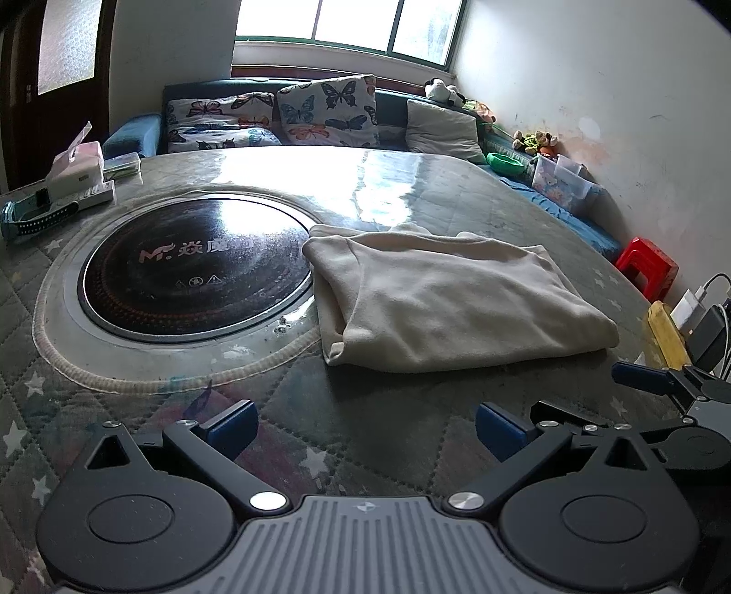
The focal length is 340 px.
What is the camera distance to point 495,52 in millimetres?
2039

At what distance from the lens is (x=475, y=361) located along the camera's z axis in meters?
0.218

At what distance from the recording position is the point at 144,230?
296 millimetres

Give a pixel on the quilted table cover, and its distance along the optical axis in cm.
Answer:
(365,421), 18.5 cm

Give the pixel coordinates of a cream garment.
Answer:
(448, 297)

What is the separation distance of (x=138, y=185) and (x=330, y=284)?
1.211ft

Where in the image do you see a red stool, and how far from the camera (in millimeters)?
(647,265), 1292 millimeters

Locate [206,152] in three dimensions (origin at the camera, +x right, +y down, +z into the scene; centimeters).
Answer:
(-27.9, -29.6, 49.0)

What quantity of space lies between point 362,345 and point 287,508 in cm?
13.4

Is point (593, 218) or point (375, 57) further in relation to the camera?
point (375, 57)

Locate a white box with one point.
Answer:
(77, 178)

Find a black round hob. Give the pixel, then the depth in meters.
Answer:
[191, 270], 0.260 meters

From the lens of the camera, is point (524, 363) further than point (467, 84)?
No

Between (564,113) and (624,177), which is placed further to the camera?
(564,113)

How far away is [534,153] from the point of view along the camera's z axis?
1946mm

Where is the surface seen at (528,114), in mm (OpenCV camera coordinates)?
(1223, -1574, 2004)

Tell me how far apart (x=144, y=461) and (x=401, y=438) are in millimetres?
141

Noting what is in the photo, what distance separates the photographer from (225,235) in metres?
0.307

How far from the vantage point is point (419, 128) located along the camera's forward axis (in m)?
2.000

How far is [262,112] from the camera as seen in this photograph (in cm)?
156.8

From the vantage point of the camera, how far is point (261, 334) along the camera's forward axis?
8.68 inches

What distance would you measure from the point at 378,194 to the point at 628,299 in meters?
0.392
